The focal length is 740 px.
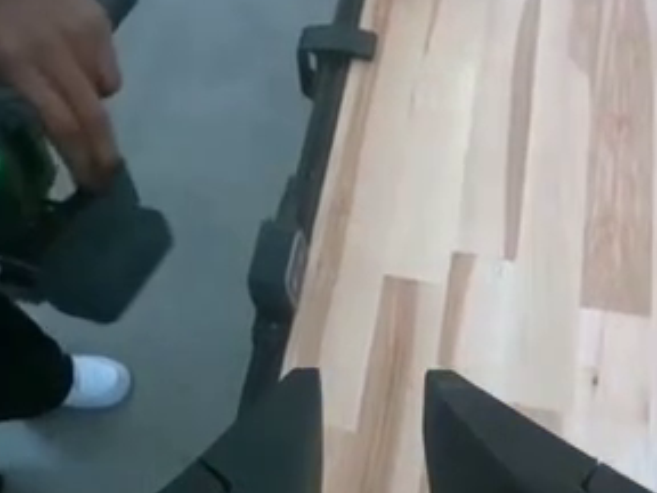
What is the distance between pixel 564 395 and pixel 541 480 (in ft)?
1.39

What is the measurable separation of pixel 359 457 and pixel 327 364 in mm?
64

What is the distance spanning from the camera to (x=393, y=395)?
1.547ft

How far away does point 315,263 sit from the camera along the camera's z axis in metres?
0.52

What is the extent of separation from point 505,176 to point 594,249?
0.08 m

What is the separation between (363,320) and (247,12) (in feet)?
4.67

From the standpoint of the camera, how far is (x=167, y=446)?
1300 mm

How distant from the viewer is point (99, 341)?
4.577 feet

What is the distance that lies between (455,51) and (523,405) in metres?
0.29

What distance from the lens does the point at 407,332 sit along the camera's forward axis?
490 millimetres

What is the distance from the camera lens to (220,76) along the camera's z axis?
167.8 cm

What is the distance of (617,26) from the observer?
60.3 cm

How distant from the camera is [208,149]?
1.59 metres

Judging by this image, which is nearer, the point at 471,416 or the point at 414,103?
the point at 471,416

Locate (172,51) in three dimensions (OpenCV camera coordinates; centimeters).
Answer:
(-36.4, -45.2, 171.7)

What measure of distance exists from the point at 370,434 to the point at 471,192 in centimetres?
19.0

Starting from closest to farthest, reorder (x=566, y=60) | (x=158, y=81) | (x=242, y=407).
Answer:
(x=242, y=407) < (x=566, y=60) < (x=158, y=81)

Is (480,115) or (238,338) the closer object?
(480,115)

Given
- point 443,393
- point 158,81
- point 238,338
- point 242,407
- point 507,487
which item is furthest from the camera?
point 158,81

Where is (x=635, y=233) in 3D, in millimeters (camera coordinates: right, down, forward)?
(212, -8, 517)

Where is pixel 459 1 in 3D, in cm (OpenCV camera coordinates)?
(10.8, -20.2, 62.0)

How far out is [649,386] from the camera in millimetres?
469
